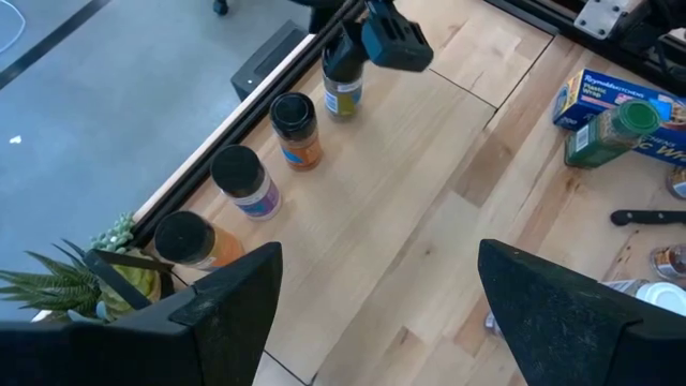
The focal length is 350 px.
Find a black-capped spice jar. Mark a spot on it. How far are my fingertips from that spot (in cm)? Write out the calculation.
Where the fingertips would meet: pixel (377, 256), depth: about 11.0 cm
Black-capped spice jar: pixel (239, 173), depth: about 30.6 cm
Forward = object depth - fingertip depth = 30.6 - 11.0 = 19.6 cm
Right of the fingertips: about -10.3 cm
Down from the fingertips: about -3.9 cm
Distance = sqrt(forward^2 + right^2 + down^2) = sqrt(19.6^2 + (-10.3)^2 + (-3.9)^2) = 22.5 cm
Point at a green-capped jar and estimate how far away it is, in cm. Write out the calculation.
Location: (613, 133)
Edge pixels: (598, 116), (621, 153)
Size in the image = sqrt((621 - 598)^2 + (153 - 116)^2) = 44 px
Actual size: about 5.2 cm
Distance from the camera = focal length * actual size / size in the image = 350 * 5.2 / 44 = 41.4 cm
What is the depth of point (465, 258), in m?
0.436
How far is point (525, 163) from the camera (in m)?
0.476
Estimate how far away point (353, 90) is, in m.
0.379
